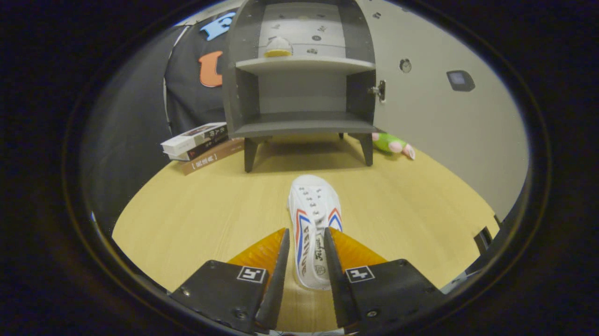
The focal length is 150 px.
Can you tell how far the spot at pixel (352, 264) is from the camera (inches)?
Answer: That's 2.8 inches.
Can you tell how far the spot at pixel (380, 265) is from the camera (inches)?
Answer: That's 2.4 inches.
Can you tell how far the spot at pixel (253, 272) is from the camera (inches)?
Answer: That's 2.3 inches.
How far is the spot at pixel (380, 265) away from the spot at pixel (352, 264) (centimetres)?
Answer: I get 1.9 centimetres.
